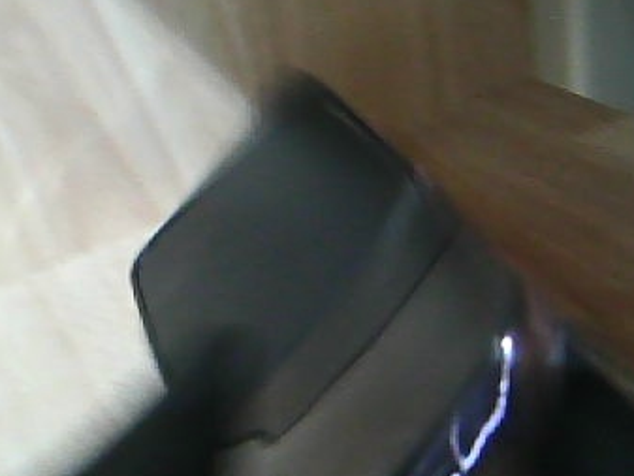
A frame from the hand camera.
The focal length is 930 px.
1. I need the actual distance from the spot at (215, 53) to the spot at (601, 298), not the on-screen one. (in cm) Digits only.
13
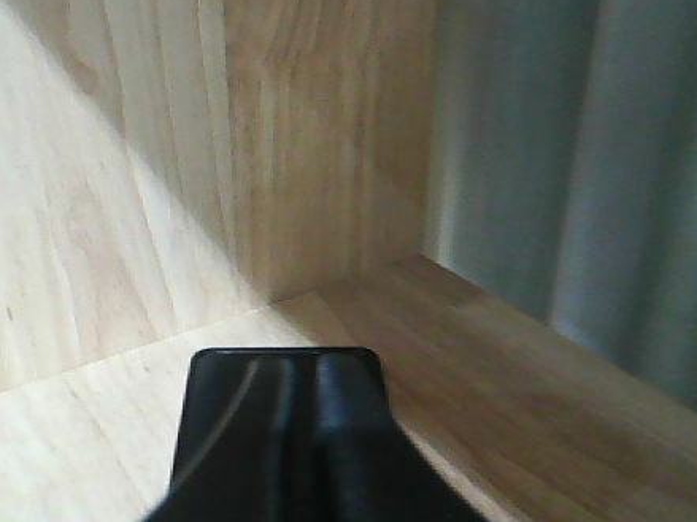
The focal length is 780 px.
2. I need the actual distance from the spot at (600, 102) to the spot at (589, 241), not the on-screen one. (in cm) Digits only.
7
